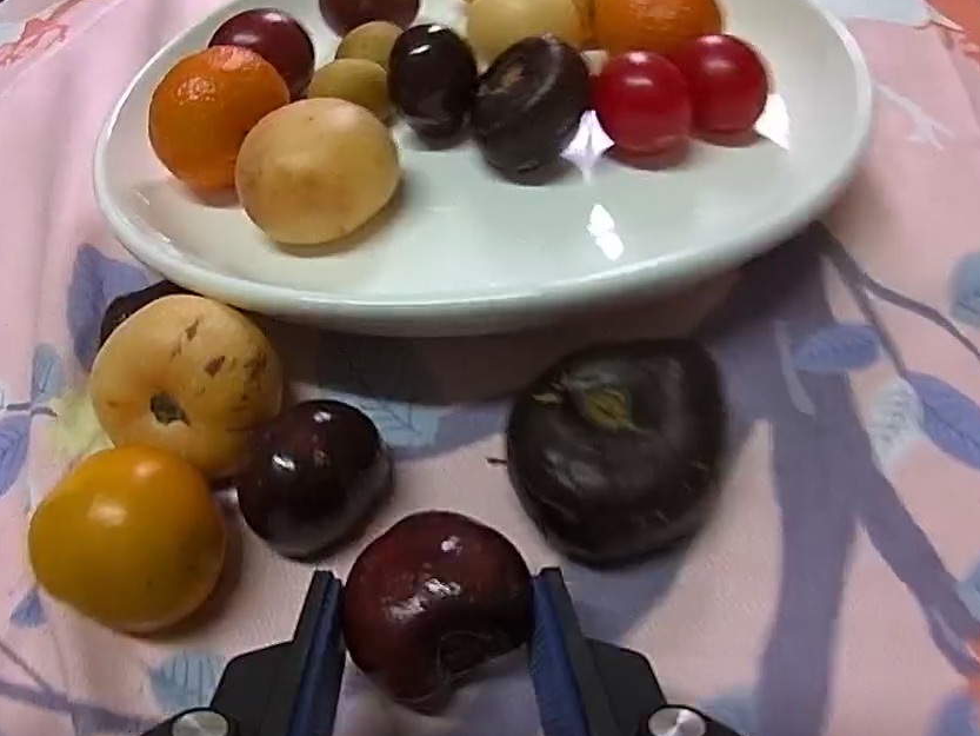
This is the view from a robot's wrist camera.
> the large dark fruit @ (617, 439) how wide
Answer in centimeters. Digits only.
4.2
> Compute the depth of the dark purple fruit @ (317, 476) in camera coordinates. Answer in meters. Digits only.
0.137
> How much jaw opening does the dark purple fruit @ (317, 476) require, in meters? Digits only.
0.027
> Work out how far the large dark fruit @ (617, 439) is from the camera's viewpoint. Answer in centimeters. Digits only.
13.1
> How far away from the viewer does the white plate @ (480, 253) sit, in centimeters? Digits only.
18.9
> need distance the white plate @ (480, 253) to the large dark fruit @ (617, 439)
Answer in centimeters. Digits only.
7.8
